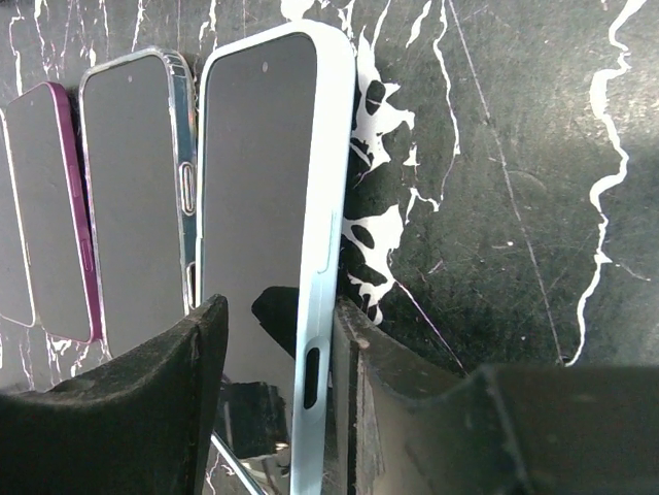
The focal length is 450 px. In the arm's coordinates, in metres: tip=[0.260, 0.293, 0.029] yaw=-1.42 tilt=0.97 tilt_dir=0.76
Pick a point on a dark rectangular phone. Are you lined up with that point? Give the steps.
Dark rectangular phone: at (2, 248)
Where the gripper would land if lowered vertically: (275, 304)
Error right in the picture ≈ -0.262 m
Error up in the picture ≈ -0.001 m
Picture right, in the arm's axes = (cos(yaw), sin(yaw)) = (cos(-1.42), sin(-1.42)) = (0.150, -0.989)
Picture up, in the arm's axes = (-sin(yaw), cos(yaw)) = (0.989, 0.150)
Move = error right · picture right + error up · picture up = -0.262 · (0.150, -0.989) + (-0.001) · (0.989, 0.150) = (-0.040, 0.259) m
Goal = tip + move = (0.260, 0.293) + (-0.040, 0.259) = (0.220, 0.552) m
Distance to move = √((-0.040)² + 0.259²) = 0.262 m
Lined up (within 0.02 m)? 0.262 ≥ 0.02, so no
